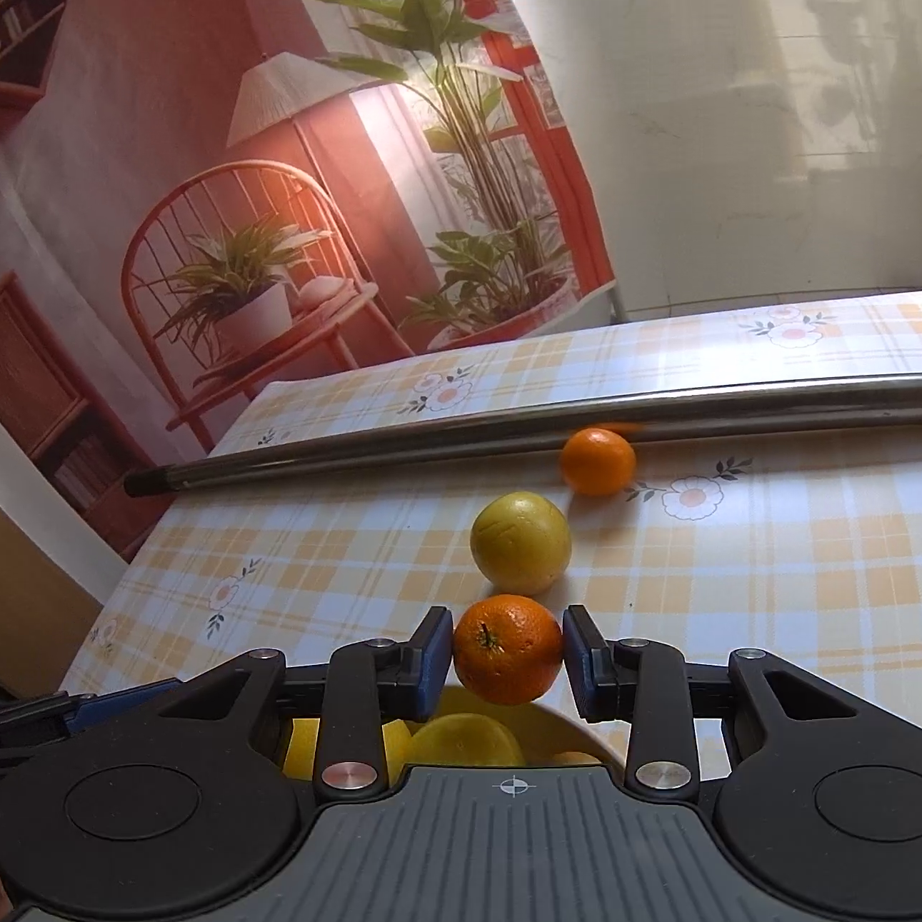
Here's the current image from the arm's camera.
### how wide would u say the mandarin at pixel 597,461 is
Answer in centimeters.
Roughly 4.0 centimetres.

### Looking at the picture, what's the actual width of the yellow fruit at pixel 520,542 (centimeters)?
Roughly 4.5 centimetres.

### Seen from the camera, which is farther off, the yellow fruit at pixel 520,542 or the tangerine at pixel 508,649?
The yellow fruit.

### Tell me how far it is between the mandarin at pixel 597,461 and the yellow fruit at pixel 520,542. Answer in centimeters.
Roughly 6.4 centimetres.

